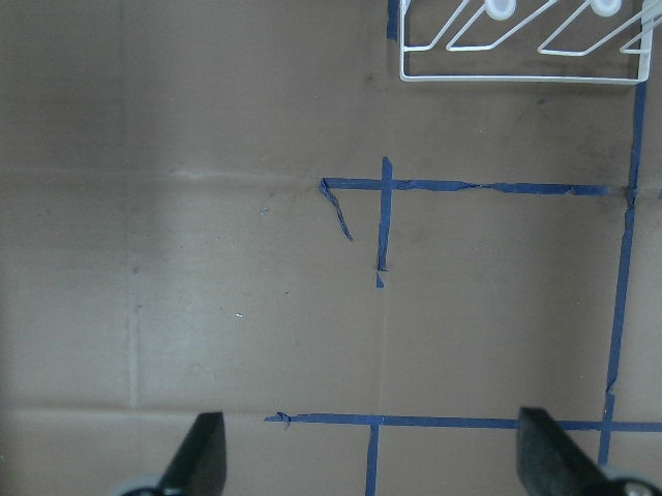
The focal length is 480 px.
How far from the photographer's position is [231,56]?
0.452m

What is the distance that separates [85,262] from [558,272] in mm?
468

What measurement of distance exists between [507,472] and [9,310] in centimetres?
53.6

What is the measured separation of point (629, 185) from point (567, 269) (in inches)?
3.92

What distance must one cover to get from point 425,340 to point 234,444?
0.226 meters

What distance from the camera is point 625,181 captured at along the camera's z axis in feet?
1.525

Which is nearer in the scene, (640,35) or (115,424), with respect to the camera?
(640,35)

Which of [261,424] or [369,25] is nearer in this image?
[369,25]

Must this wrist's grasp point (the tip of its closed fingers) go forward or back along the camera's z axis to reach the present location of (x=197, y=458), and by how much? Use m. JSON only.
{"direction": "back", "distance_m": 0.042}

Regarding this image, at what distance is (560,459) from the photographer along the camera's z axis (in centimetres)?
11.8

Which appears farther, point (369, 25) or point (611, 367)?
point (611, 367)

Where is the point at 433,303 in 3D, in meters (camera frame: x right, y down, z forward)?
(0.100, 0.055, 0.480)

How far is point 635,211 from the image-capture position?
46.8 centimetres

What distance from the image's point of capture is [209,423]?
138mm

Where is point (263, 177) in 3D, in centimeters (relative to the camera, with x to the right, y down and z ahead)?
(-6.8, -6.9, 46.6)

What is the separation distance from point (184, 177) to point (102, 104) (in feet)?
0.335

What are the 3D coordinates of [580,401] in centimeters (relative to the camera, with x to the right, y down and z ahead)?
(25.4, 15.8, 49.2)

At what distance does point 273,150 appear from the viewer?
46.3 centimetres

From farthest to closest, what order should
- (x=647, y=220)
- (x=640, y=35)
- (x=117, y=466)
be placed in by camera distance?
1. (x=117, y=466)
2. (x=647, y=220)
3. (x=640, y=35)

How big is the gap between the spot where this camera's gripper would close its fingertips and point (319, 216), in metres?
0.323

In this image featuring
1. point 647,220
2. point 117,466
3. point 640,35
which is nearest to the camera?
point 640,35

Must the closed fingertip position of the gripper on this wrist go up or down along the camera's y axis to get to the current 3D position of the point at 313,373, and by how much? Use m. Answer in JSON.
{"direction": "down", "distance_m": 0.070}

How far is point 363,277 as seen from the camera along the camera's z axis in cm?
47.7

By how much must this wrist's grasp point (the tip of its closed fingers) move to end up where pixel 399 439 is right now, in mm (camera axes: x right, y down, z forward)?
(57, 141, 337)

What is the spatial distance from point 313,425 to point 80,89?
402 mm

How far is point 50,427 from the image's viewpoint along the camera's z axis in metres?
0.498

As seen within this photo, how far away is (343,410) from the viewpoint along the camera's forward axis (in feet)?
1.620
